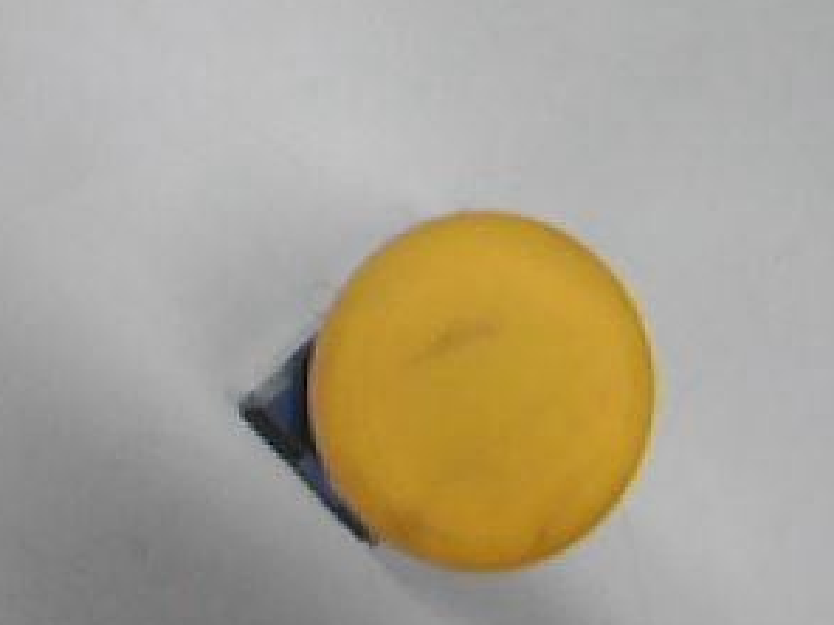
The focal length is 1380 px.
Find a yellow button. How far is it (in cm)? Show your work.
Location: (483, 381)
Opposite edges: (481, 215), (481, 567)
Apparent size = 567 - 215 = 352 px
Real size ≈ 3.8 cm
Distance = focal length · real size / apparent size = 1380 · 3.8 / 352 = 14.9 cm
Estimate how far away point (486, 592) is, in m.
0.23
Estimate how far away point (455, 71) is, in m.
0.22
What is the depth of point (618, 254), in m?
0.23
